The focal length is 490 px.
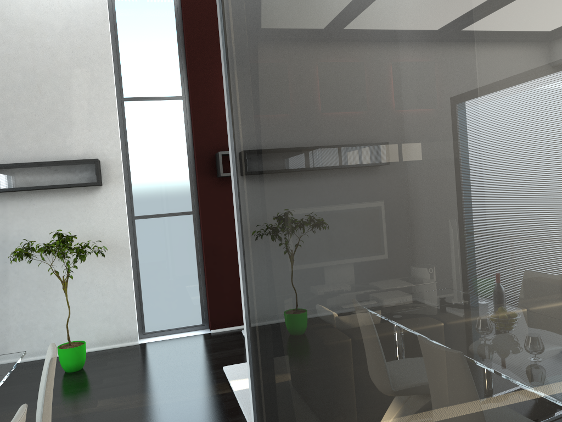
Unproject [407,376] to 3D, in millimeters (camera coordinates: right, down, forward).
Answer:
(189, 247, 725)

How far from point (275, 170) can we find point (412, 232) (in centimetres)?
71

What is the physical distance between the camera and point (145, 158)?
6221 millimetres

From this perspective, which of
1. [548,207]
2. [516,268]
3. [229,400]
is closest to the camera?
[548,207]

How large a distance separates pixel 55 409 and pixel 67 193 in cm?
253

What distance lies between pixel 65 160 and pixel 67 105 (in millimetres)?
644

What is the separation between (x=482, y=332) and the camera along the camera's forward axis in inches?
21.6

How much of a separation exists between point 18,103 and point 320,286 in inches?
225

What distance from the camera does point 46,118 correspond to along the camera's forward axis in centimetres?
571

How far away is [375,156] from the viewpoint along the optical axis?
764mm

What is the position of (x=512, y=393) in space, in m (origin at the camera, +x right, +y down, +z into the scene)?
(0.24, 0.19, 0.51)

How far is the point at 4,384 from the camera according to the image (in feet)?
16.3

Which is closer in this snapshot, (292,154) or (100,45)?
(292,154)

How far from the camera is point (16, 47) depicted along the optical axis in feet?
18.4

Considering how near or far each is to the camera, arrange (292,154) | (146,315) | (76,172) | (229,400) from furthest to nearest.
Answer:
1. (146,315)
2. (76,172)
3. (229,400)
4. (292,154)

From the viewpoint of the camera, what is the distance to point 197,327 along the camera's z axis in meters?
6.42

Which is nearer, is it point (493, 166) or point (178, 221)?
point (493, 166)

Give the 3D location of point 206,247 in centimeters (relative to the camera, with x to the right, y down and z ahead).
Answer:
(-95, 47, 623)

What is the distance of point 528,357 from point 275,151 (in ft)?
3.08

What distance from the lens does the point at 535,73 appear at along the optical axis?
44cm

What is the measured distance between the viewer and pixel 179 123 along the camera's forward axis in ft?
20.8

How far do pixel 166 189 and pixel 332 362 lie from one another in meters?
5.53

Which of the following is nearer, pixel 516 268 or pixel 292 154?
pixel 516 268
